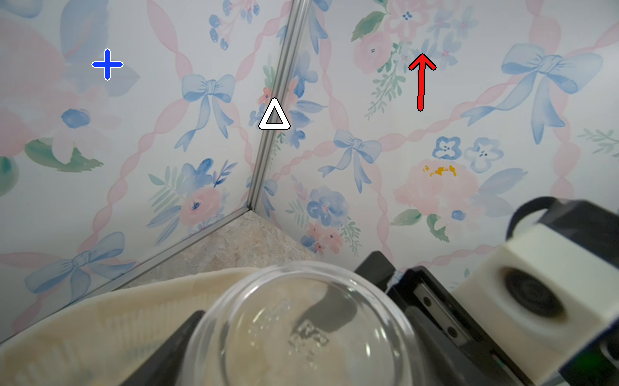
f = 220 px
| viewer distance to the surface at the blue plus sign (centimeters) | 31 |
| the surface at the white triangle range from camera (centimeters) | 68 |
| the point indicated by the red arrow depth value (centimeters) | 50 |
